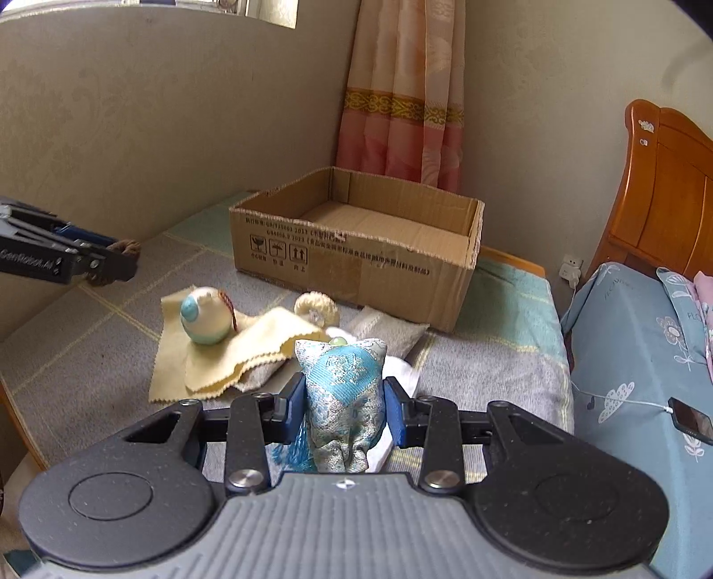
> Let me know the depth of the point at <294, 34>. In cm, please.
Maybe 52.1 centimetres.
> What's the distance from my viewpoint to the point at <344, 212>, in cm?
49.6 centimetres, roughly.
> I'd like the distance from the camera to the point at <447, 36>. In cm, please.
It's roughly 64.1 centimetres from the lens.
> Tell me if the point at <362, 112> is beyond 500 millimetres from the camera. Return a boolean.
true
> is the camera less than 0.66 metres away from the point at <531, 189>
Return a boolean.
false
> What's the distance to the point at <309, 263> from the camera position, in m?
Maybe 0.324 metres.
